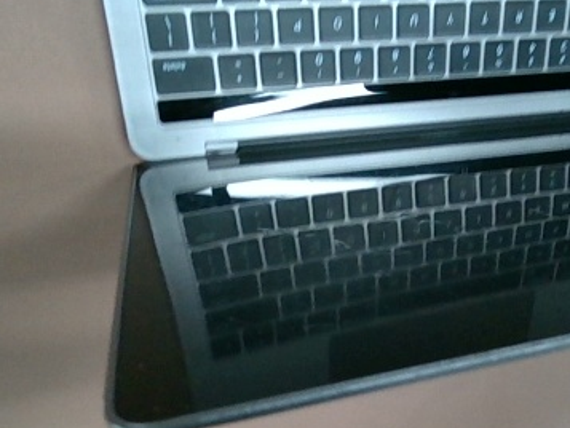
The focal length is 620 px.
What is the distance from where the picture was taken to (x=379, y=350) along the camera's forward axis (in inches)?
5.38

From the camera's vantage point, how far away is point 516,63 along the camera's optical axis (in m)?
0.317

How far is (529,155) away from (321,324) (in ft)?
0.574

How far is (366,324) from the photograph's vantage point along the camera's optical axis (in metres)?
0.148

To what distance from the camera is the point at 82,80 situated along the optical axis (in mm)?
287

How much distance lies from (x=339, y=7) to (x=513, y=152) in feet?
0.344

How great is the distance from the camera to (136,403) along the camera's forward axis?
12.5 centimetres

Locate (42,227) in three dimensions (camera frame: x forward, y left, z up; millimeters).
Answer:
(304, 113, -7)

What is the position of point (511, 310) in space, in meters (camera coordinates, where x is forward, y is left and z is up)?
(0.149, -0.057, -0.024)

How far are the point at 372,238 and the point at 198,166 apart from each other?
0.117m

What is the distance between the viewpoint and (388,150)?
297 mm

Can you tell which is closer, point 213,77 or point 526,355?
point 526,355

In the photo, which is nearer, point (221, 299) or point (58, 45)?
point (221, 299)

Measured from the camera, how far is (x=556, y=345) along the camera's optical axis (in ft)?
0.446

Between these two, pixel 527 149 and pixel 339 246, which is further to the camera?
pixel 527 149

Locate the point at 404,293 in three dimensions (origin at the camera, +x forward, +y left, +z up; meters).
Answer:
(0.162, -0.032, -0.021)

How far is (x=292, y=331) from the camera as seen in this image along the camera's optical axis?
0.483 ft

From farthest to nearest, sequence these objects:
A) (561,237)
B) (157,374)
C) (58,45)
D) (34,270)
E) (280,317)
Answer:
1. (34,270)
2. (58,45)
3. (561,237)
4. (280,317)
5. (157,374)

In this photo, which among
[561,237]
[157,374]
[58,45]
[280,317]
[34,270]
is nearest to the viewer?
[157,374]

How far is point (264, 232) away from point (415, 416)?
23.6 centimetres

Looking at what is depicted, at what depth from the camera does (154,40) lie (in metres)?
0.282

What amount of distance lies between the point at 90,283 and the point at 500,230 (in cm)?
20.7

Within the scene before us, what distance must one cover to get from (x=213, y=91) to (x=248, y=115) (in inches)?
0.76
